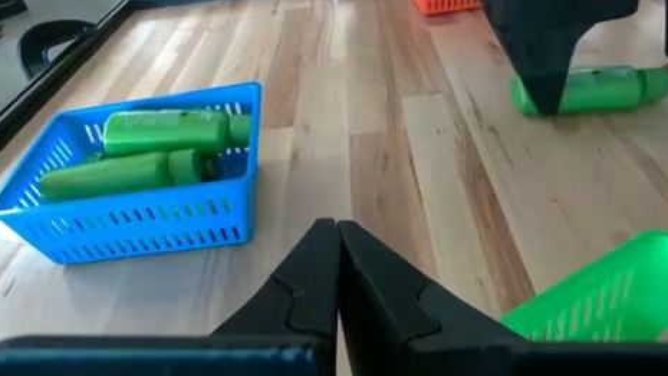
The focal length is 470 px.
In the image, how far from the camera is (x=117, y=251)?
27.8cm

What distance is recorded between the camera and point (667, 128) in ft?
1.072

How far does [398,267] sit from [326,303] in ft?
0.059

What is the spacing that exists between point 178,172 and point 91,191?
0.180 ft

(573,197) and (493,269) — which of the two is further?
(573,197)

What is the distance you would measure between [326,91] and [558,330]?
289 millimetres

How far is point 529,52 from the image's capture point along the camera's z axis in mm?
308

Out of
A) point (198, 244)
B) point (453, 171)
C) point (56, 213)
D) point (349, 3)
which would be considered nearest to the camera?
point (56, 213)

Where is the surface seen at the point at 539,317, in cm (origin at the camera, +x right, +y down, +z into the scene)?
(7.8, 5.0, 18.6)

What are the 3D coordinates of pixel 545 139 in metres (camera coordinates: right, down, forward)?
(0.145, -0.034, 0.332)

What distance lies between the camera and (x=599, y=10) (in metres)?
0.247

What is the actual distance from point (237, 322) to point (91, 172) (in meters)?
0.262

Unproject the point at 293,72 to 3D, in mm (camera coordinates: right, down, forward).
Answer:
(-41, -116, 462)

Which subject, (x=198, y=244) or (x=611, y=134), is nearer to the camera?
(x=198, y=244)

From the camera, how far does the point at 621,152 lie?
1.025 ft

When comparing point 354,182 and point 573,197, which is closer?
point 573,197

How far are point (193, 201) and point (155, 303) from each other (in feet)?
0.202

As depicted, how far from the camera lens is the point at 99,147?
13.38 inches

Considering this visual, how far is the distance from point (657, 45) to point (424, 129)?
0.233 m

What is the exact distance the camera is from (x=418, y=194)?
303 millimetres

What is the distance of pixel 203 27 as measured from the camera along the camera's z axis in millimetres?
600

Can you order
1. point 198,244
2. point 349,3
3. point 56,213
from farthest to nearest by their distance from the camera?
point 349,3, point 198,244, point 56,213

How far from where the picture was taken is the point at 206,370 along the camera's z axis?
0.112ft
